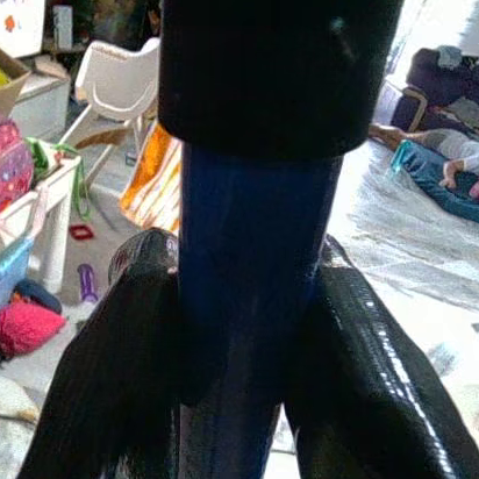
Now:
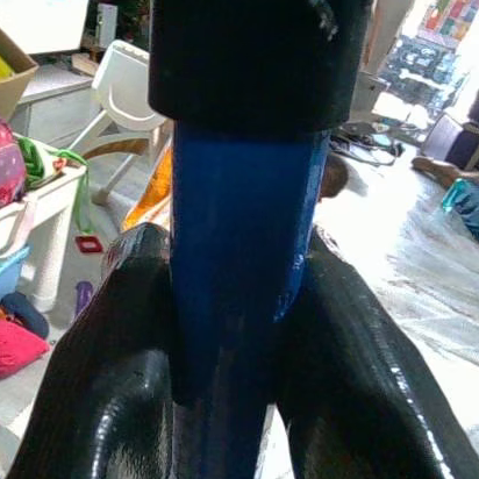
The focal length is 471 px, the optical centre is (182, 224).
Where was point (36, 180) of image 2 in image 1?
[42, 172]
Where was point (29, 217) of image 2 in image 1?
[43, 203]
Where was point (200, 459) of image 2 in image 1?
on the gripper
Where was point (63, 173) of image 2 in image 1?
[62, 165]
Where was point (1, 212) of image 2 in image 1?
[22, 200]
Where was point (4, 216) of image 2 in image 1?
[24, 204]
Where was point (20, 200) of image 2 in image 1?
[34, 189]
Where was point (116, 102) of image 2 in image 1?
[101, 97]
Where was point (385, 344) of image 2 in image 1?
on the gripper
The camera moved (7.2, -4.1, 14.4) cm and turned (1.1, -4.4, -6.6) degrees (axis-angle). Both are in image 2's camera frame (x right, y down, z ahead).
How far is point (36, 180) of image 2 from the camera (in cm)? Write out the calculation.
Match in image 1: (42, 172)
Lens distortion: small
Corrected for the turn = (42, 172) rotated by (-1.1, 4.4, 6.6) degrees = (87, 169)
Parallax in x = 87 - 36 = 51 px
Pixels from centre = 87 - 182 = -95 px
Depth = (focal length * move right - pixels from centre * move ahead) / parallax = (471 * 7.2 - (-95) * 14.4) / 51 = (3391.2 - (-1368)) / 51 = 4759.2 / 51 = 93.3 cm
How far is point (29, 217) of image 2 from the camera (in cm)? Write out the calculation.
Match in image 1: (43, 203)
Lens distortion: small
Corrected for the turn = (43, 203) rotated by (-1.1, 4.4, 6.6) degrees = (84, 199)
Parallax in x = 84 - 29 = 55 px
Pixels from centre = 84 - 182 = -98 px
Depth = (focal length * move right - pixels from centre * move ahead) / parallax = (471 * 7.2 - (-98) * 14.4) / 55 = (3391.2 - (-1411.2)) / 55 = 4802.4 / 55 = 87.3 cm
